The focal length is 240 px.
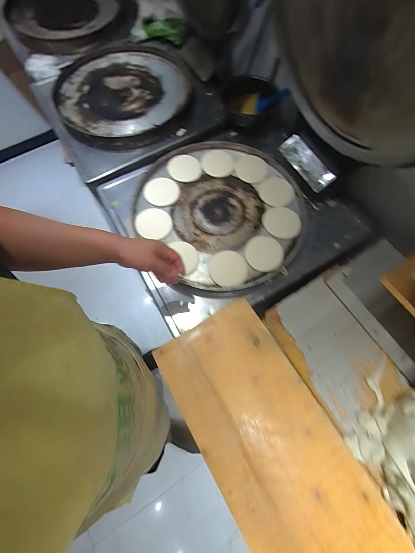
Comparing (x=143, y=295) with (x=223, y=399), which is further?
(x=143, y=295)

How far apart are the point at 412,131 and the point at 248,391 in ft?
2.24

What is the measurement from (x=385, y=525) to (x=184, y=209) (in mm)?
895

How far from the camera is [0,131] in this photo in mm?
1489

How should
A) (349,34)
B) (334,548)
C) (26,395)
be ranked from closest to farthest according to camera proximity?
(26,395), (334,548), (349,34)

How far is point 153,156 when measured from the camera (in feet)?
2.75

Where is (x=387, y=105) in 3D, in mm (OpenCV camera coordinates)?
(386, -367, 521)

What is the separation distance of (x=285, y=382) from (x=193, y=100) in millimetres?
946

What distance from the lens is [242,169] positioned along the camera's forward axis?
2.571 feet

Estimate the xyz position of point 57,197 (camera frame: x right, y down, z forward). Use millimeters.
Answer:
(-993, -524, 1608)

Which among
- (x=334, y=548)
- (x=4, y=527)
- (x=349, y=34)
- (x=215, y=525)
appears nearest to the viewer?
(x=4, y=527)

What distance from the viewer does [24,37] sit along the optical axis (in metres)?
1.06

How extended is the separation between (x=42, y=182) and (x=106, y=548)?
6.438 ft

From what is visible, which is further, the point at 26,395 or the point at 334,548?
the point at 334,548

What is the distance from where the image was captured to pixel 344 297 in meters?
0.68

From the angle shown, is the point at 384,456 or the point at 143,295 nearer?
the point at 384,456

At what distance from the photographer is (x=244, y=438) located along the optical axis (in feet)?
1.85

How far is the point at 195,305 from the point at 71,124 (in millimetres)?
777

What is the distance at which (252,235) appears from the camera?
0.73 metres

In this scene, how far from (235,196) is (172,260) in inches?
14.18

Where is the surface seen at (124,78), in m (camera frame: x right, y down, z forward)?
(-0.315, -0.752, 0.920)

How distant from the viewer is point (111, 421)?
313 millimetres

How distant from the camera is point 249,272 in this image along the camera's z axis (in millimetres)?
688
